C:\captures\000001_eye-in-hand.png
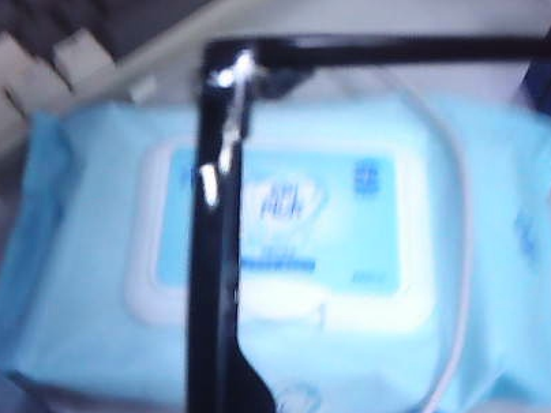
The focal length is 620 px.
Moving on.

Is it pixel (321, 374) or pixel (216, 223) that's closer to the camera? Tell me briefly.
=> Should be pixel (216, 223).
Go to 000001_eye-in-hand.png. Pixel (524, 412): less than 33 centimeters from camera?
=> Yep
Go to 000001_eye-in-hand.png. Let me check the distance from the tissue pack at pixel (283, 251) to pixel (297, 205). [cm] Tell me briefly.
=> Somewhere around 2.0 centimeters.
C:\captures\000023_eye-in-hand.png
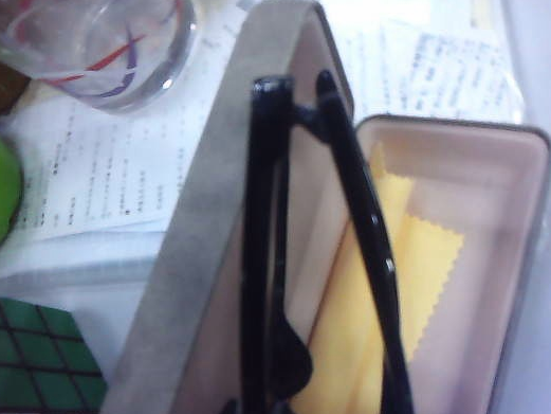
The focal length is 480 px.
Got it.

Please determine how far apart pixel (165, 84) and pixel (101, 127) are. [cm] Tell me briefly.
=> Roughly 4.3 centimeters.
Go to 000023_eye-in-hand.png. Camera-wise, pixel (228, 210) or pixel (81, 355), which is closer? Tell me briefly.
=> Closer: pixel (228, 210)
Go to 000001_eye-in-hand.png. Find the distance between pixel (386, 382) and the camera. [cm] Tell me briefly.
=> 21.9 centimeters or so.
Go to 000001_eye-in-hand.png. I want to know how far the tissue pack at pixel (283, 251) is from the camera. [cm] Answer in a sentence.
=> I'd estimate 23.4 centimeters.
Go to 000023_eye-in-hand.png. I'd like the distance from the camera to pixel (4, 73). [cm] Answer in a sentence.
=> The camera is 26.5 centimeters from pixel (4, 73).
